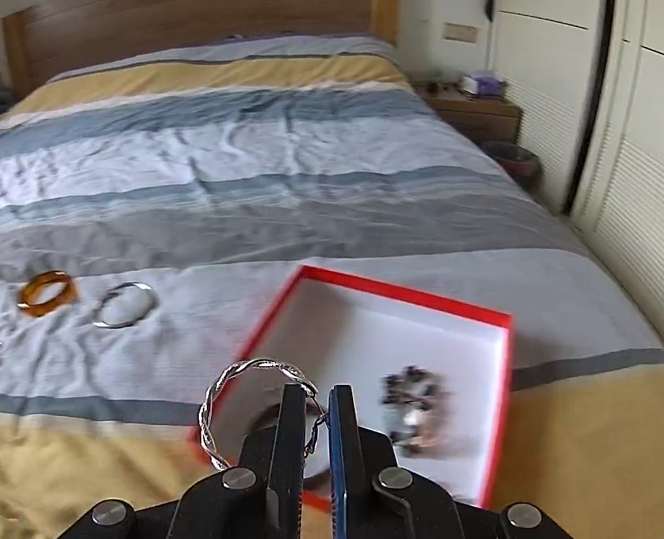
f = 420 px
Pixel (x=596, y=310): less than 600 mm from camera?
Yes.

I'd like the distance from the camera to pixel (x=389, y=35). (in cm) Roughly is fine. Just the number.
163

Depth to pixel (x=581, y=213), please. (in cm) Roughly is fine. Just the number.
131

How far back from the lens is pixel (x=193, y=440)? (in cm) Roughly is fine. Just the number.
30

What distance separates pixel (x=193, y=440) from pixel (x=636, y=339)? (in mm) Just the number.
472

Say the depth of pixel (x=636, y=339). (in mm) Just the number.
381

